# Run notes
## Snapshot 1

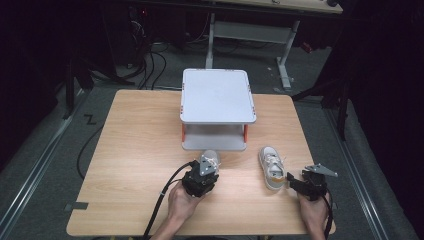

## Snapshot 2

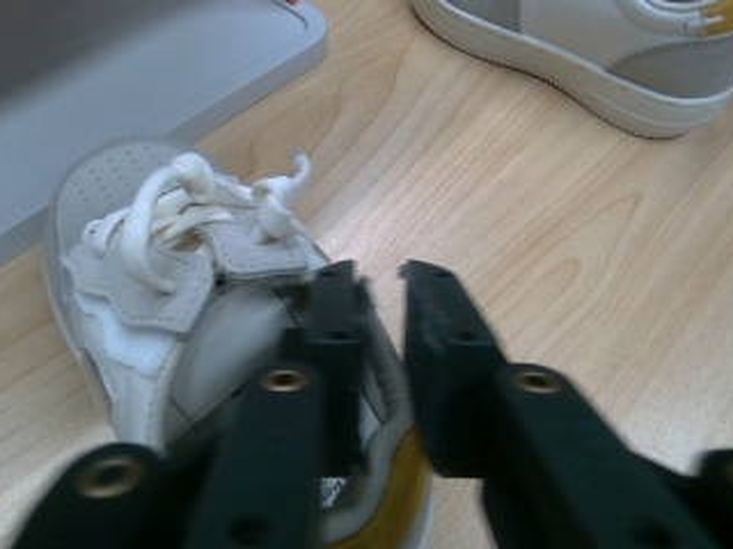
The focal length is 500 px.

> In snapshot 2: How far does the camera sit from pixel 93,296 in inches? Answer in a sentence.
The camera is 3.8 in from pixel 93,296.
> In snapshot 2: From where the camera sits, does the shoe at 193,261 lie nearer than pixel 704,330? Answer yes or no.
yes
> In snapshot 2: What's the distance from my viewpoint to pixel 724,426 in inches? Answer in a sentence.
It's about 6.6 in away.
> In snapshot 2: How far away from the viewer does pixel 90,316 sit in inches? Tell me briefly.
3.7 in or so.
